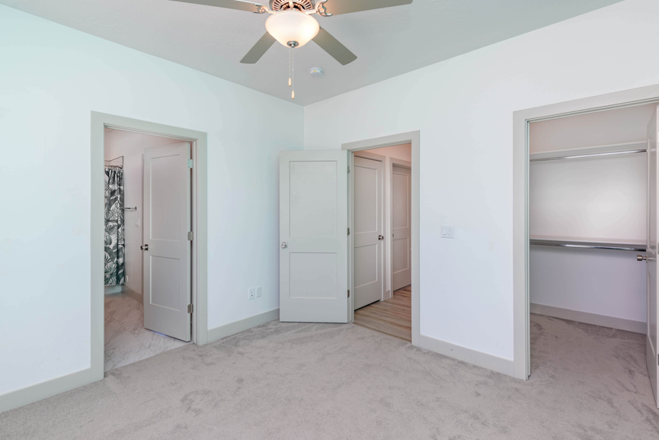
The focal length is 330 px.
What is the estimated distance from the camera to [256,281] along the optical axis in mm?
3834

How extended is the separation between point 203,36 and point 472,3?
196 cm

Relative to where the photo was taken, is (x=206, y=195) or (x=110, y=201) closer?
(x=206, y=195)

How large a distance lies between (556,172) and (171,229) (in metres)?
4.45

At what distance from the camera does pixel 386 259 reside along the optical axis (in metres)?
4.97

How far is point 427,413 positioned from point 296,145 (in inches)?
127

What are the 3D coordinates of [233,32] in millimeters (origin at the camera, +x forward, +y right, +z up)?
(2502, -728, 1420)

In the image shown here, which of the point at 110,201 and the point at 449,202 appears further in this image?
the point at 110,201

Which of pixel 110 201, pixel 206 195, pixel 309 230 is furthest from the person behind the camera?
pixel 110 201

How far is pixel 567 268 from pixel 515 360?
6.46ft

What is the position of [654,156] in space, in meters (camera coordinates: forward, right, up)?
(2.32, 2.25, 0.44)

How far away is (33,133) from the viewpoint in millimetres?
2320

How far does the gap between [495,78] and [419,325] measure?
2285 mm

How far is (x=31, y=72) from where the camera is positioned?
2.31 meters

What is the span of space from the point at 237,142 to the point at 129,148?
254 cm

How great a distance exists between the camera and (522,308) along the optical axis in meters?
2.63

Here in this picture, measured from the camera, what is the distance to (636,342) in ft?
10.8

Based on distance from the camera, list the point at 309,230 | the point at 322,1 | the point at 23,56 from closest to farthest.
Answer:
the point at 322,1
the point at 23,56
the point at 309,230

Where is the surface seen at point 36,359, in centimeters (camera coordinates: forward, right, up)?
(236, -206, -98)

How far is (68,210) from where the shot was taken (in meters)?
2.48

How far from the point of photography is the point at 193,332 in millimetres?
3349

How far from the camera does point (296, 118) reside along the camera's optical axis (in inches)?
168

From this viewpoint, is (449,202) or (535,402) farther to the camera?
(449,202)
